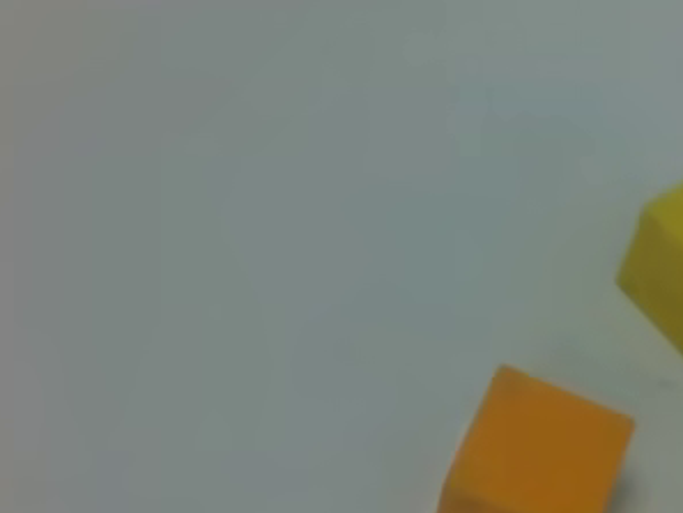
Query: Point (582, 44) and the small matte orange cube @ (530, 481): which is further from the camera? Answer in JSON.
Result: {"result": "point (582, 44)"}
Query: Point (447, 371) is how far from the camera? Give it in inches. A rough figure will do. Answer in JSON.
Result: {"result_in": 17}
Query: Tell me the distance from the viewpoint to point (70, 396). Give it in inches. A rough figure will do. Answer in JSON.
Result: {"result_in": 16}
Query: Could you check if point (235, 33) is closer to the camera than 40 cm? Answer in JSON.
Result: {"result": false}
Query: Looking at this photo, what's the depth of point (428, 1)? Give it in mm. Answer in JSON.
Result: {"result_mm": 519}
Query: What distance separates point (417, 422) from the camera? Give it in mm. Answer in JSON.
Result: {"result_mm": 409}
